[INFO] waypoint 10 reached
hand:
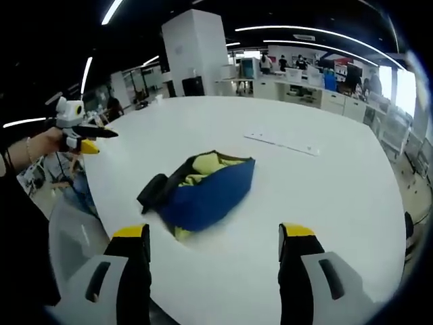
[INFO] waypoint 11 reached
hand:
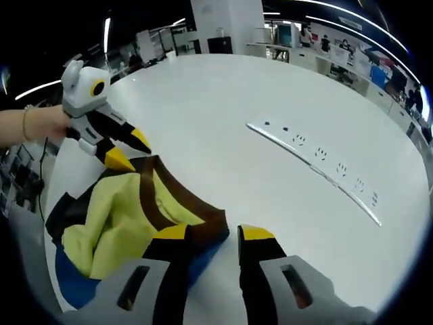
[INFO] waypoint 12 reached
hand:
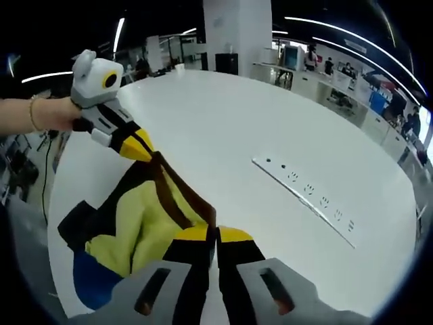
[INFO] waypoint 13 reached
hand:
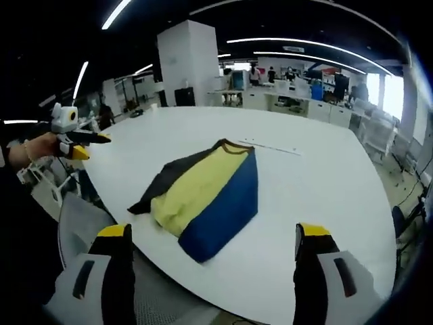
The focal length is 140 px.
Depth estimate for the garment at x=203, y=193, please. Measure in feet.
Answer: The depth is 1.3ft.
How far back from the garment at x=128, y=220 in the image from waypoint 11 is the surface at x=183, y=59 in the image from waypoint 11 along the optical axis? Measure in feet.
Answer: About 2.6ft further away.
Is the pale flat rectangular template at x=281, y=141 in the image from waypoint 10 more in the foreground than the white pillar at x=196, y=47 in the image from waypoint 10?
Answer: yes
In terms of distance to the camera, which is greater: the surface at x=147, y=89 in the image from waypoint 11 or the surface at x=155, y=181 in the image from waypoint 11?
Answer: The farther one is the surface at x=147, y=89 in the image from waypoint 11.
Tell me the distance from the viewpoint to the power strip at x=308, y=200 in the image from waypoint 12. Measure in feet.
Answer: The depth is 0.7ft.
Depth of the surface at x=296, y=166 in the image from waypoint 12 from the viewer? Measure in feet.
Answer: It's 0.9ft away.
